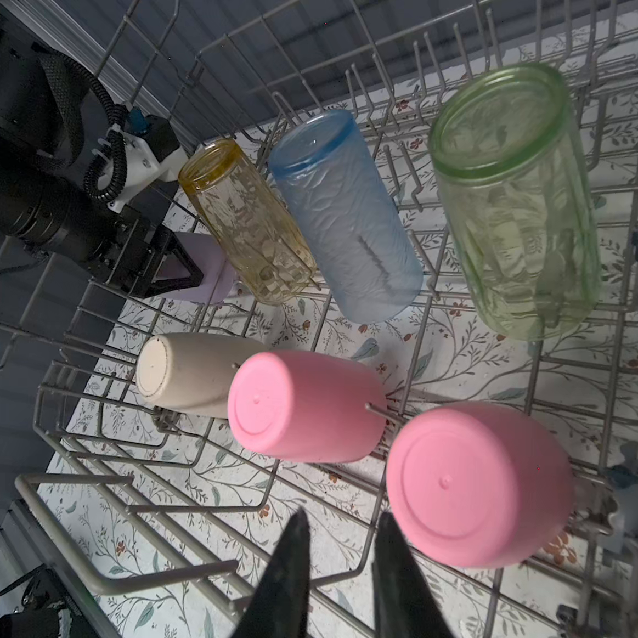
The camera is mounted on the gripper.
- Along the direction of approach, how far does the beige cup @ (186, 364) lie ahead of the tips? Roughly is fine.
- 19 cm
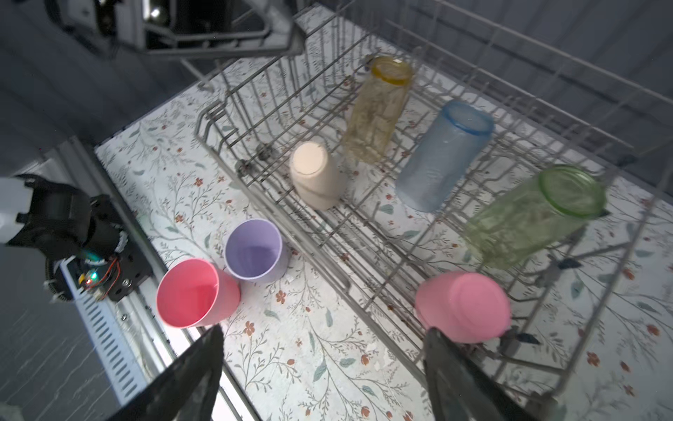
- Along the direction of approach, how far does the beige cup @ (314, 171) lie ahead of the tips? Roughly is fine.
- 23 cm
